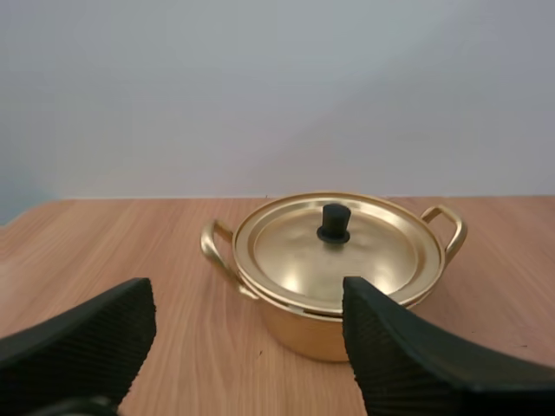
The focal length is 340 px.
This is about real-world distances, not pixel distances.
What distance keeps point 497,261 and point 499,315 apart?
3.39 inches

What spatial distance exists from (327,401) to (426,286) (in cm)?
10.7

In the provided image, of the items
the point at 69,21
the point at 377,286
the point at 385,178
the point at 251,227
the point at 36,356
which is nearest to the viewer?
the point at 36,356

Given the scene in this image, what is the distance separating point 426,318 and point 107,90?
450 mm

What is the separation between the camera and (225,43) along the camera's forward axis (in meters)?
0.40

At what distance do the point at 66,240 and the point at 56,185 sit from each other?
0.13m

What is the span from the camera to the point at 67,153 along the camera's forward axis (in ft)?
1.54

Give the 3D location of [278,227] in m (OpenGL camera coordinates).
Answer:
(-0.004, -0.018, -0.307)

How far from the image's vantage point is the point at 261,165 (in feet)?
1.59

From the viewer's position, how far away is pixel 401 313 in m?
0.09

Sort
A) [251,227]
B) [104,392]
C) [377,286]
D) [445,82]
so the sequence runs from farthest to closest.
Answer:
1. [445,82]
2. [251,227]
3. [377,286]
4. [104,392]

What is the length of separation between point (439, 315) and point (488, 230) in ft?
0.58

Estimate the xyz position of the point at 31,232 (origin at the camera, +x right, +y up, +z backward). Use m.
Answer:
(-0.326, -0.033, -0.432)

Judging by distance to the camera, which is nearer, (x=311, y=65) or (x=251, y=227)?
(x=251, y=227)

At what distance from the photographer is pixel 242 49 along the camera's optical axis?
409 mm

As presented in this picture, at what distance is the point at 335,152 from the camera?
478 millimetres

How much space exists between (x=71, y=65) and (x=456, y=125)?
506 mm

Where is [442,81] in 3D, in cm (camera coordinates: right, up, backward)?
(20.6, 16.4, -43.3)

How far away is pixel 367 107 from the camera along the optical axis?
0.45m

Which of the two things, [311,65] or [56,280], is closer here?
[56,280]

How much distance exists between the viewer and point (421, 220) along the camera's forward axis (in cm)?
29.8

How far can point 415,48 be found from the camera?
41.4cm

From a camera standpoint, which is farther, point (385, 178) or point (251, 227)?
point (385, 178)
